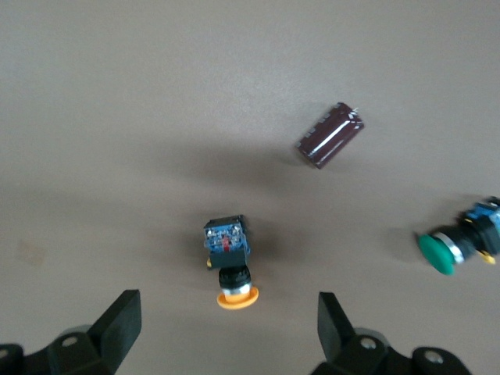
Camera's-eye view: which sideways move, right or left, would risk hitting the green-capped button located at x=441, y=250?

right

Would a robot be mistaken if it reported that the green-capped button located at x=441, y=250 appears left of the yellow button located at x=231, y=265 in the camera image?

yes

